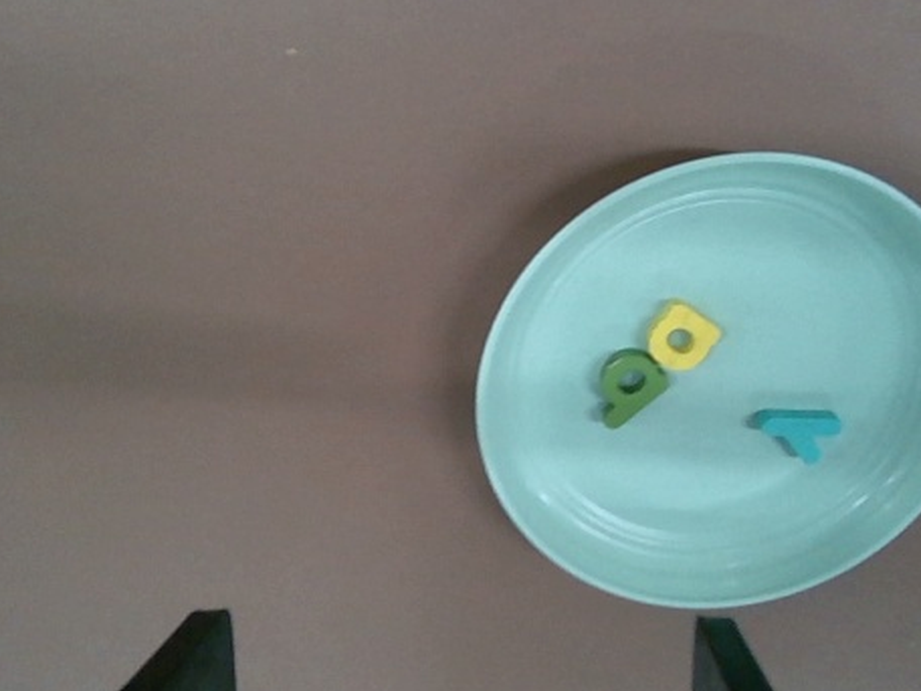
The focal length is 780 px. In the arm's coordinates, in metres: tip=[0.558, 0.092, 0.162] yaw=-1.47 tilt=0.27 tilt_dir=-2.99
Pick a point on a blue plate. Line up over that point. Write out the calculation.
Blue plate: pixel (843, 300)
Where the gripper would land: (483, 366)
Offset right in the image ≈ 0.142 m
Offset up in the image ≈ 0.017 m
Image right, in the arm's axes = (cos(yaw), sin(yaw)) = (cos(-1.47), sin(-1.47)) = (0.101, -0.995)
Image up, in the arm's axes = (-sin(yaw), cos(yaw)) = (0.995, 0.101)
Move = offset right × image right + offset up × image up = 0.142 × (0.101, -0.995) + 0.017 × (0.995, 0.101) = (0.031, -0.140) m
New position = tip + move = (0.558, 0.092) + (0.031, -0.140) = (0.589, -0.048) m
Length of the move = √(0.031² + (-0.140)²) = 0.143 m
Lined up to begin with (within 0.02 m)? 0.143 ≥ 0.02, so no
